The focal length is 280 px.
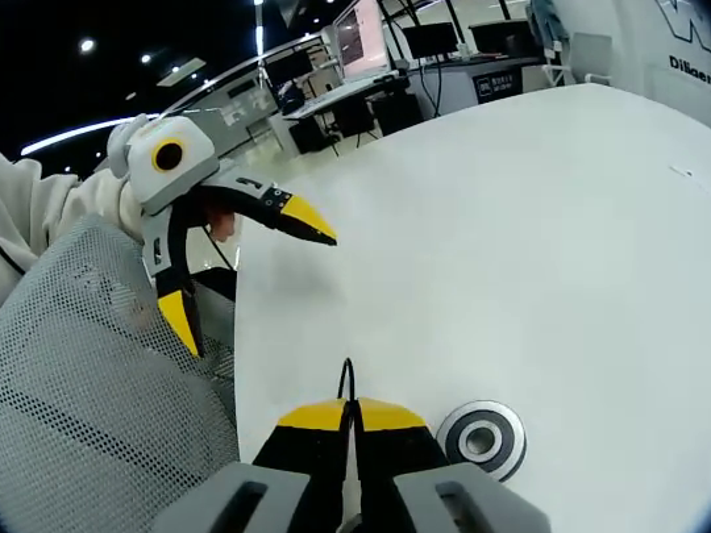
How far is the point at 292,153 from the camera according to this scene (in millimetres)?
3638

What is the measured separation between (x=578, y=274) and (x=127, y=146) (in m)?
0.349

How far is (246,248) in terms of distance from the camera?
359 mm

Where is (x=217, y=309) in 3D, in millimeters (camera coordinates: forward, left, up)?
(266, 144, -46)

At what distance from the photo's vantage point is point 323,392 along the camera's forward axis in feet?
0.537

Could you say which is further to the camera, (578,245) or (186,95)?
(186,95)

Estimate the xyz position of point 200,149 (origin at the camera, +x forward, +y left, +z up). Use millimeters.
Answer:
(183, 122, 94)

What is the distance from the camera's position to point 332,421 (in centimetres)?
8.3

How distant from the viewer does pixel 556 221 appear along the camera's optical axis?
19.6cm

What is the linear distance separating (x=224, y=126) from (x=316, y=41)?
7.422 ft

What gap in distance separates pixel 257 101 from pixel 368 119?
7.767 feet

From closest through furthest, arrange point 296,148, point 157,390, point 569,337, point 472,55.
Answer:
point 569,337
point 157,390
point 472,55
point 296,148

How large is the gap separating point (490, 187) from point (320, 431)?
28.1 cm

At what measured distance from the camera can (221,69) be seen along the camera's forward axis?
363.8 cm

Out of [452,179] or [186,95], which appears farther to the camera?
[186,95]

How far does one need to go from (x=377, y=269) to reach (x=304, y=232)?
0.227 feet

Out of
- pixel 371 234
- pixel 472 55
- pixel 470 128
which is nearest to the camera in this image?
pixel 371 234

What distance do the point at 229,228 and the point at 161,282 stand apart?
3.70 inches

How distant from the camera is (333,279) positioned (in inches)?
9.62

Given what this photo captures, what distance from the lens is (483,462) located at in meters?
0.087

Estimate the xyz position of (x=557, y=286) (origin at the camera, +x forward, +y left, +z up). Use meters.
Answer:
(0.155, -0.139, -0.013)

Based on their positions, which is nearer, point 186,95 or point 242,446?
point 242,446

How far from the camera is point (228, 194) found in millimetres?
208
